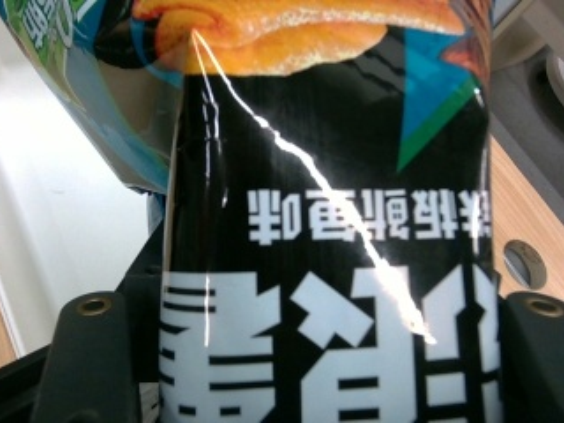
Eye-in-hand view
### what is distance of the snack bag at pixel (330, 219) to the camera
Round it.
6 centimeters

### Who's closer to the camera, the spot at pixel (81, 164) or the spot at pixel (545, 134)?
the spot at pixel (81, 164)

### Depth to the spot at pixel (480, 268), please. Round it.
7 centimeters

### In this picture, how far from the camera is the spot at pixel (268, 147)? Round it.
6 centimeters

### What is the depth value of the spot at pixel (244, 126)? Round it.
6 centimeters

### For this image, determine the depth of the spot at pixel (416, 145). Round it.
6 centimeters

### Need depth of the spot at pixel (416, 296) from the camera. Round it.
6 centimeters

